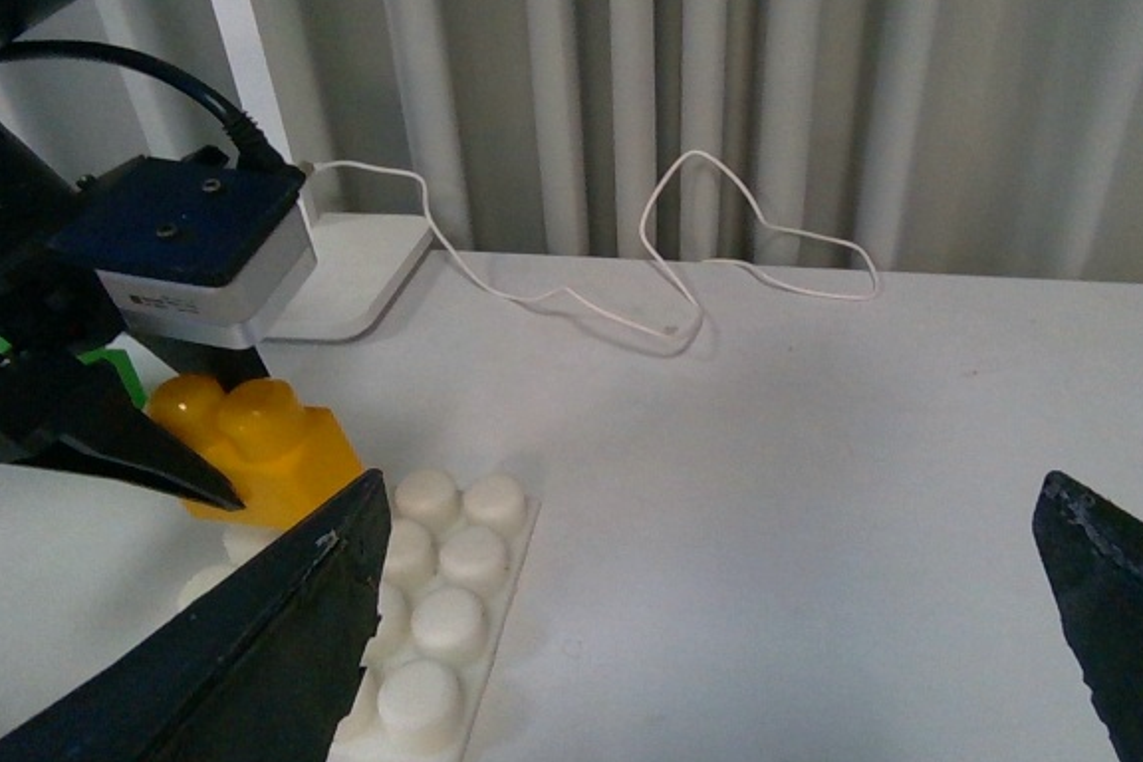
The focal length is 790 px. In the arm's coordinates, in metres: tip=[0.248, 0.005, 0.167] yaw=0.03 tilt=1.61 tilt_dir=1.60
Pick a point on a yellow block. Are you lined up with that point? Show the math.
Yellow block: at (284, 453)
Going straight down, the gripper lands: below the picture
Offset right in the picture ≈ -0.130 m
Offset up in the picture ≈ 0.138 m
Picture right, in the arm's axes = (cos(yaw), sin(yaw)) = (cos(0.03), sin(0.03)) = (1.000, 0.030)
Picture up, in the arm's axes = (-sin(yaw), cos(yaw)) = (-0.030, 1.000)
Move = offset right × picture right + offset up × picture up = -0.130 × (1.000, 0.030) + 0.138 × (-0.030, 1.000) = (-0.134, 0.134) m
New position = tip + move = (0.248, 0.005) + (-0.134, 0.134) = (0.114, 0.139) m
Distance to move = √((-0.134)² + 0.134²) = 0.190 m
Lined up (within 0.02 m)? 0.190 ≥ 0.02, so no
